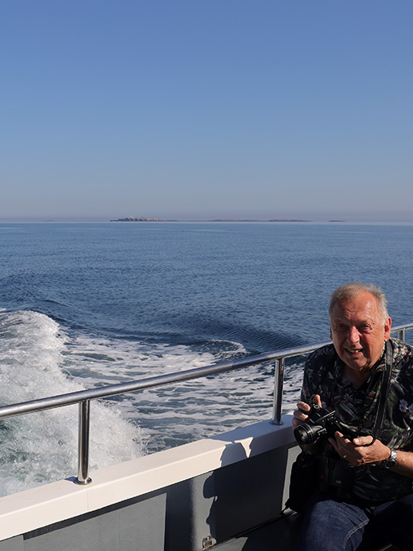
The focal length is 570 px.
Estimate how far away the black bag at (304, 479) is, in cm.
254.7
